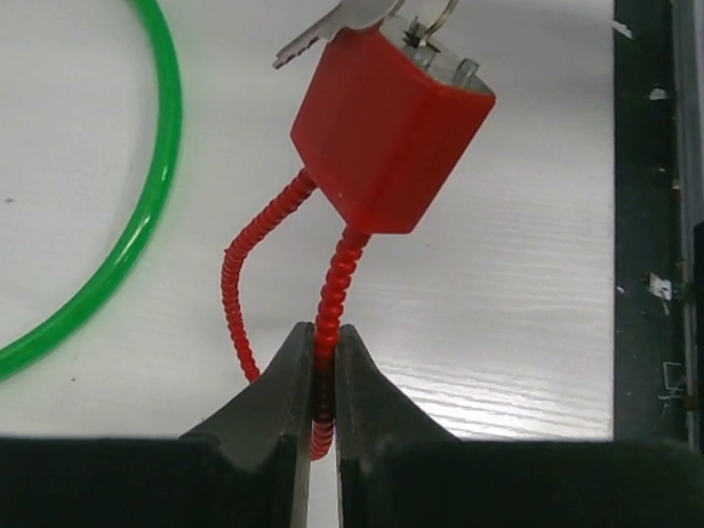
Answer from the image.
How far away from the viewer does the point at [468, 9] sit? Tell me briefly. Somewhere near 306 mm.
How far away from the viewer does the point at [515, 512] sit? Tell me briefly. Somewhere near 32 mm.
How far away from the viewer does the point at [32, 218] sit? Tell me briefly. Somewhere near 262 mm.
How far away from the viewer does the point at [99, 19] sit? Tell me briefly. Somewhere near 297 mm.
